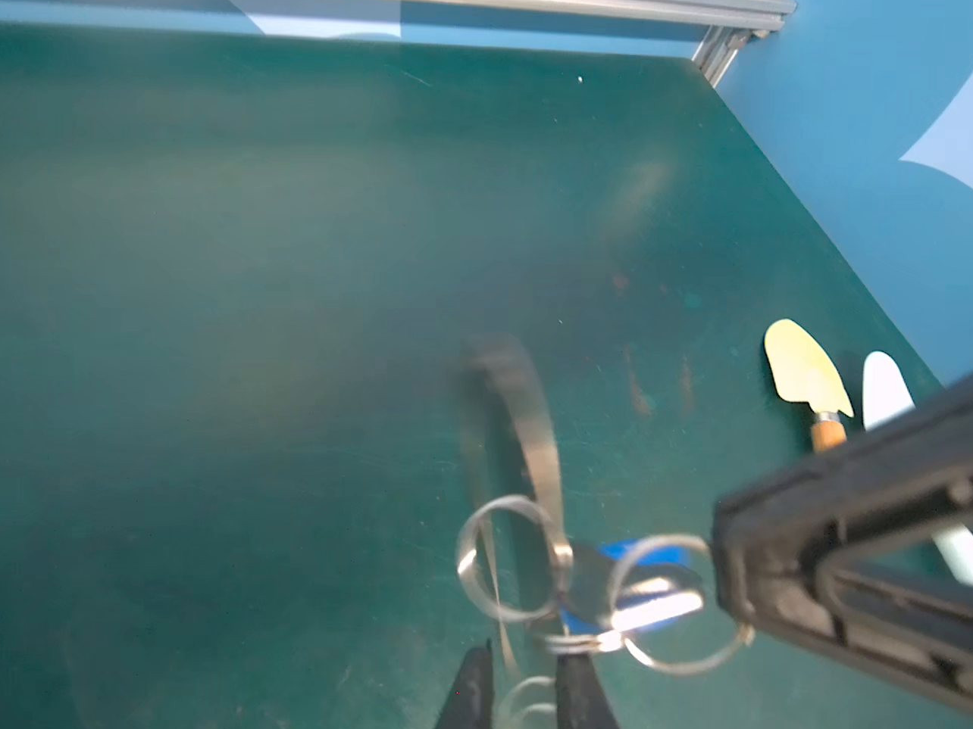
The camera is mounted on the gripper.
Q: find the forward offset of the yellow spatula from the fingertips along the approach axis
Tell me briefly.
A: Roughly 0.309 m.
Q: Compared with the jaws, is the yellow spatula on the left or the right? Tell me briefly.
A: Right, no doubt.
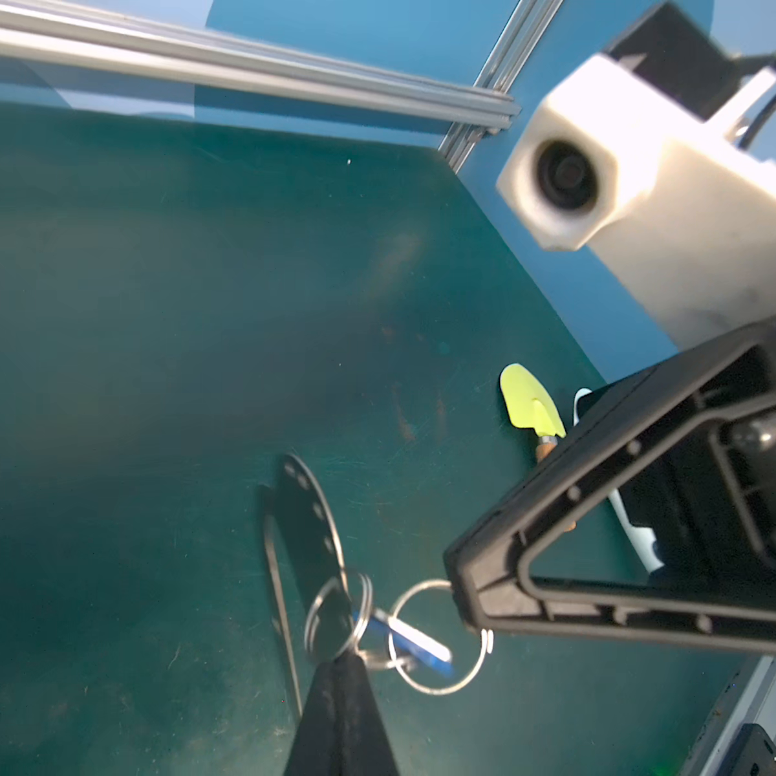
Q: find the forward offset of the yellow spatula located at (529, 405) from the fingertips along the approach axis
Tell me briefly.
A: Roughly 0.355 m.
Q: Compared with the jaws, is the yellow spatula located at (529, 405) on the left or the right? Tell me briefly.
A: Right, no doubt.
